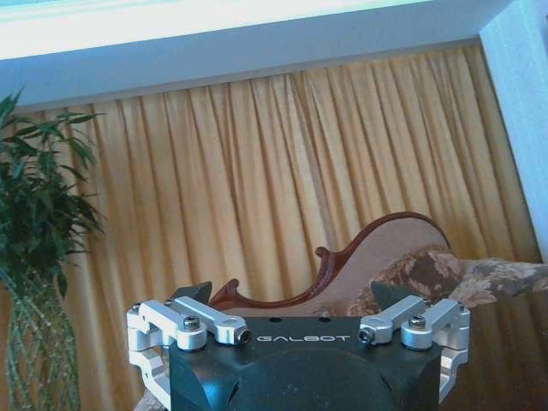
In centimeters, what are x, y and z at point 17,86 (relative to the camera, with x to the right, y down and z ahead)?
(-155.7, -74.1, 201.2)

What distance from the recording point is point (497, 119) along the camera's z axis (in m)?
2.82

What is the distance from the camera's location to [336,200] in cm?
263.8

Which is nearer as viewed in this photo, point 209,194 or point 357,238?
point 357,238

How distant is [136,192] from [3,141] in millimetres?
832

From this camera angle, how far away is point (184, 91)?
259.2 centimetres

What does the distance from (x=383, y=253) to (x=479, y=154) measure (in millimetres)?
1512

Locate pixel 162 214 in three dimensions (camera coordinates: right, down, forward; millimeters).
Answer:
(-837, 35, 2480)

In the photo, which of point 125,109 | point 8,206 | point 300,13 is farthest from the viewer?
point 125,109

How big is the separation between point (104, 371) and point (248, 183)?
1656 mm

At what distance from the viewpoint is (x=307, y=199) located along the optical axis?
2570mm

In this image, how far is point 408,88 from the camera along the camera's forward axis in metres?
2.80

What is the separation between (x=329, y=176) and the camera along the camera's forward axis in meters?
2.65

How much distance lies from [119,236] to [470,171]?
110.82 inches

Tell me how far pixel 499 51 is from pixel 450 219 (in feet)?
4.10

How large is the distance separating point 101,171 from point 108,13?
110.2 cm

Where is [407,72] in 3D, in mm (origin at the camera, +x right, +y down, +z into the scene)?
(1102, -1155, 2815)

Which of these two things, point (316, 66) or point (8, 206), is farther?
point (316, 66)

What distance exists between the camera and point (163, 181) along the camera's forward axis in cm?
250.5

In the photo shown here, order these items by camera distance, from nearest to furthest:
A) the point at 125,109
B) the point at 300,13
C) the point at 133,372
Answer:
the point at 300,13
the point at 133,372
the point at 125,109

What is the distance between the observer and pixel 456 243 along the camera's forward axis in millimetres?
2703

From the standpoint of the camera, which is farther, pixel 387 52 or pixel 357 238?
pixel 387 52

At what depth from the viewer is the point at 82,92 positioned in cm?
224.7
